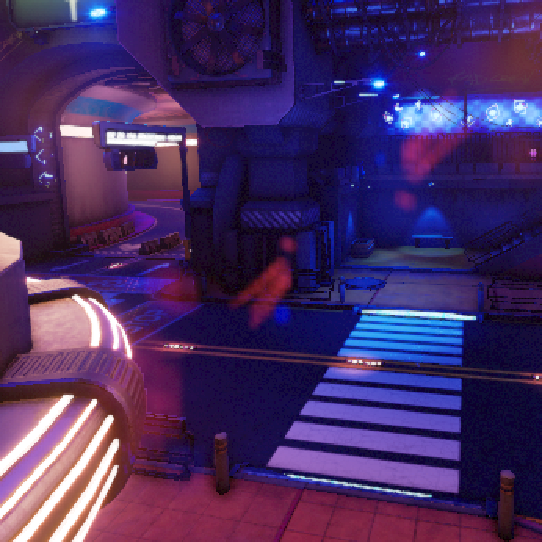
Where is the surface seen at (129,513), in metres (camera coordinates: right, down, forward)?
(-2.33, 4.09, 9.45)

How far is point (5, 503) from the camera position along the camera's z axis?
2.26 metres

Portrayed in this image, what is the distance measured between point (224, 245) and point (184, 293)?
2767 millimetres

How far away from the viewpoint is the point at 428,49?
34.2 metres

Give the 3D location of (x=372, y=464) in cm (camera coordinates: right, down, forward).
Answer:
(212, 387, 1035)

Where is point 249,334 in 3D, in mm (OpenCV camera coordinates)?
(-606, 2143, 18166)

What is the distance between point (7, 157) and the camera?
2736 centimetres

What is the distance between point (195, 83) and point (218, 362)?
33.3 ft

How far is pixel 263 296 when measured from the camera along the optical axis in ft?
71.9

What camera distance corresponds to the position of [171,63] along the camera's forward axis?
1958cm

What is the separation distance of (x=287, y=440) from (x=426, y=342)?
274 inches

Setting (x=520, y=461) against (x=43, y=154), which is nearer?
(x=520, y=461)

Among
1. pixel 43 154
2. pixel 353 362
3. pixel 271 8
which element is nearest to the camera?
pixel 353 362

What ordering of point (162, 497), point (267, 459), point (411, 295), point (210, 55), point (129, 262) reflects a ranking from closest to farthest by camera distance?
point (162, 497), point (267, 459), point (210, 55), point (411, 295), point (129, 262)

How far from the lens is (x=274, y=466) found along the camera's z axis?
1064cm

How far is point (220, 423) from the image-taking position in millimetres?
12445

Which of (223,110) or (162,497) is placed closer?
(162,497)

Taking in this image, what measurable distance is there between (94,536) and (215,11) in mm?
16039

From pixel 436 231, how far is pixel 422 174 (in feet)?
11.9

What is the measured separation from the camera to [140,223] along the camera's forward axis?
160 ft

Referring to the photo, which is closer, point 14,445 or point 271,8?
point 14,445

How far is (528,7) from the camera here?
54.1 ft

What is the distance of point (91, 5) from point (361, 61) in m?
15.3
